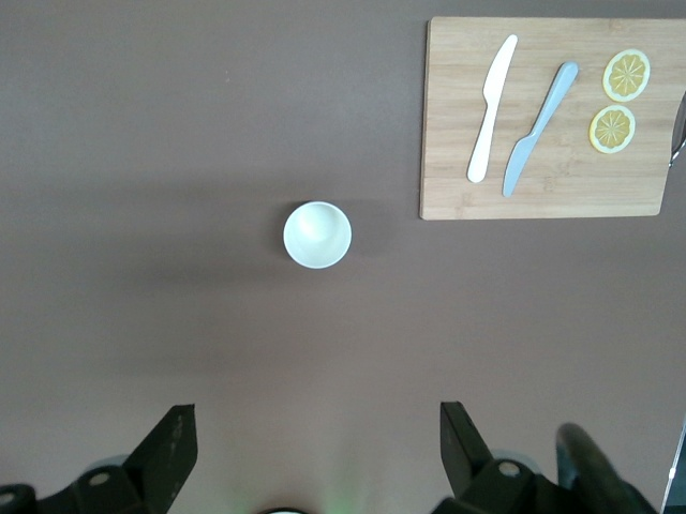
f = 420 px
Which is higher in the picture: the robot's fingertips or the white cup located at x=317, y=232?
the white cup located at x=317, y=232
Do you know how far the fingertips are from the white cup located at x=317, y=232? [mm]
375 mm
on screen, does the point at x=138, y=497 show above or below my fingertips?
below
